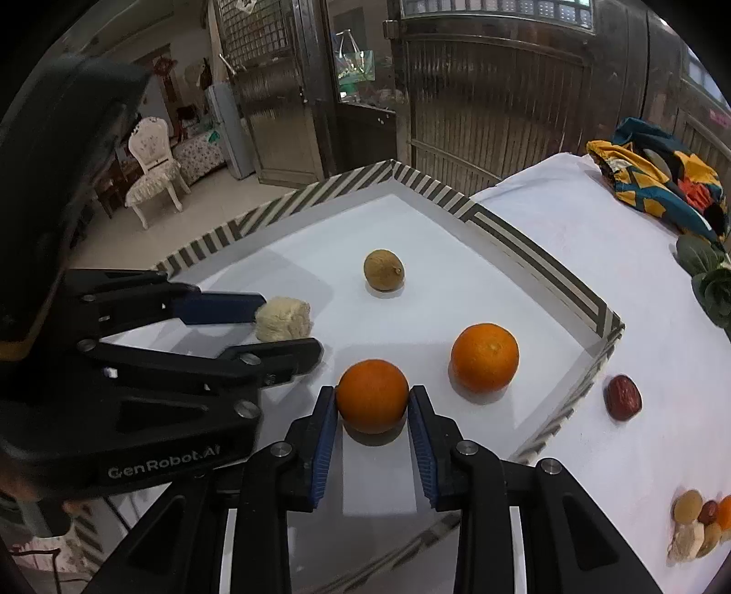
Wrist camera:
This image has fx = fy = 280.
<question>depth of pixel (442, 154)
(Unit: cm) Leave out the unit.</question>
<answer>82</answer>
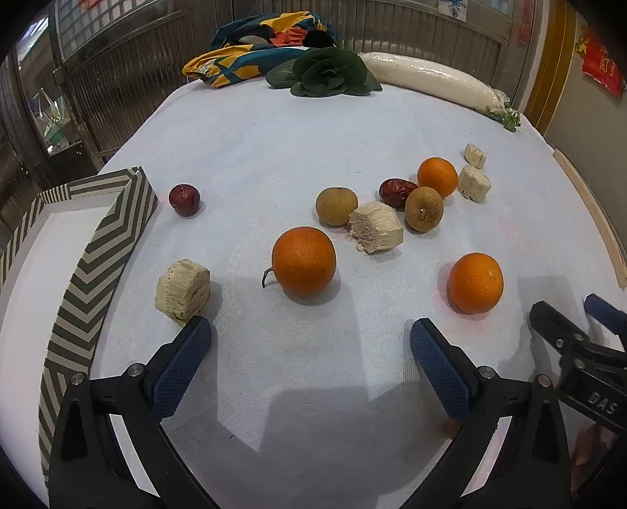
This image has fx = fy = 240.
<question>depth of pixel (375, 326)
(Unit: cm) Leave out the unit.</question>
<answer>11</answer>
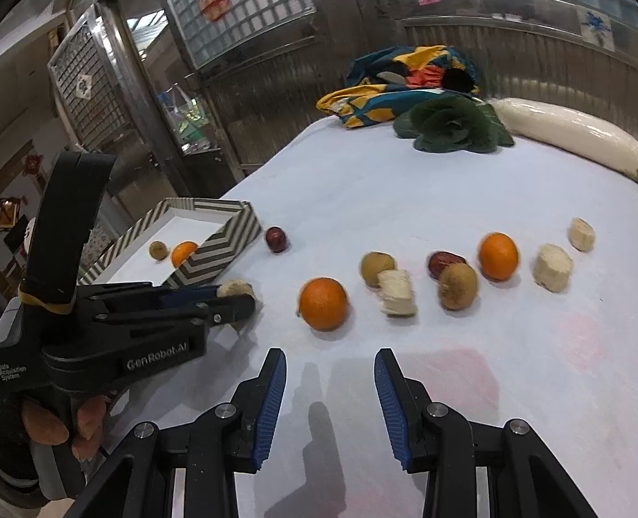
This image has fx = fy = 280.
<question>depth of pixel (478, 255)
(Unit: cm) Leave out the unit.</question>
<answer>17</answer>
